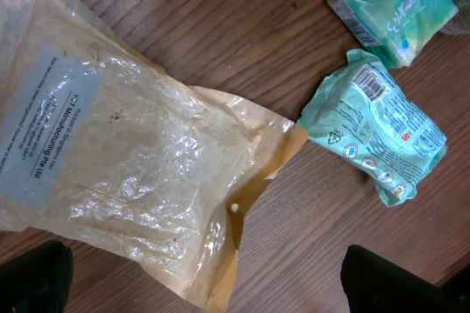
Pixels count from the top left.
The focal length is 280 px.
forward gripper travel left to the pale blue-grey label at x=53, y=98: 6.9 centimetres
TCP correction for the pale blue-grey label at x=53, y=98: 7.5 centimetres left, then 3.7 centimetres up
